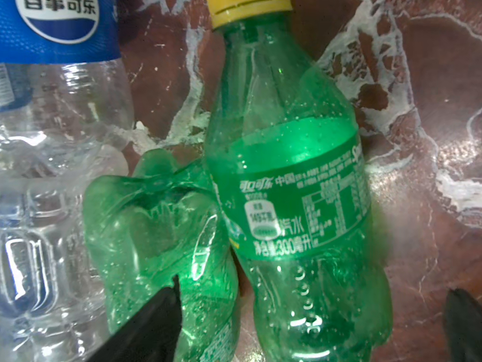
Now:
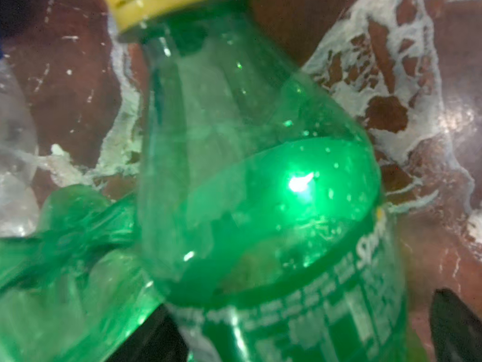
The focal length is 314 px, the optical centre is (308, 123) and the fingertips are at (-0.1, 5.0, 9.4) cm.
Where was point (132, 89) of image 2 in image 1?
[197, 80]
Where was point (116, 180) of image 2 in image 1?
[180, 148]
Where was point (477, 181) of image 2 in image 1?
[440, 146]
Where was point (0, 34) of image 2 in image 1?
[119, 42]
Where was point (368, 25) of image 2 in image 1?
[359, 35]
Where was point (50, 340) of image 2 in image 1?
[155, 243]
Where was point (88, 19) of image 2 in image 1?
[173, 33]
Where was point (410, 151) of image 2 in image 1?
[390, 124]
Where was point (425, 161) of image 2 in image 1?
[402, 131]
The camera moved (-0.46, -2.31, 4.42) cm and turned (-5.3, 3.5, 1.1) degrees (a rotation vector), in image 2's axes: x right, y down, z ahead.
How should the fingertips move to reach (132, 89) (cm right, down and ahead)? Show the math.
Match in image 1: (197, 80)
Lens distortion: small
With the camera's turn undone = (197, 80) rotated by (5.3, -3.5, -1.1) degrees = (172, 51)
Parallax in x = 172 - 132 = 40 px
Pixels from centre = 172 - 308 = -136 px
Depth = (focal length × move right - pixels from centre × move ahead) / parallax = (314 × (-0.46) - (-136) × 4.42) / 40 = (-144.44 - (-601.12)) / 40 = 456.68 / 40 = 11.4 cm
Right of the camera = (x - centre x) × depth / focal length = (132 - 308) × 11.4 / 314 = -6.4 cm
Down from the camera = (y - centre y) × depth / focal length = (89 - 123) × 11.4 / 314 = -1.2 cm
Offset = (right, down, depth) - fingertips = (-6.4, -1.2, 11.4) - (-0.1, 5.0, 9.4) = (-6.3, -6.2, 2.0) cm
Between the fingers? no
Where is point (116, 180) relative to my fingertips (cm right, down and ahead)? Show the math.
Match in image 1: (180, 148)
Lens distortion: small
With the camera's turn undone = (180, 148) rotated by (5.3, -3.5, -1.1) degrees = (158, 122)
Parallax in y = 122 - 180 = -58 px
Pixels from centre = 122 - 123 = -1 px
Depth = (focal length × move down - pixels from centre × move ahead) / parallax = (314 × (-2.31) - (-1) × 4.42) / (-58) = (-725.34 - (-4.42)) / (-58) = -720.92 / (-58) = 12.4 cm
Right of the camera ≈ -7.6 cm
Down from the camera ≈ 2.1 cm
Offset = (right, down, depth) - fingertips = (-7.6, 2.1, 12.4) - (-0.1, 5.0, 9.4) = (-7.5, -2.9, 3.0) cm
Between the fingers? no
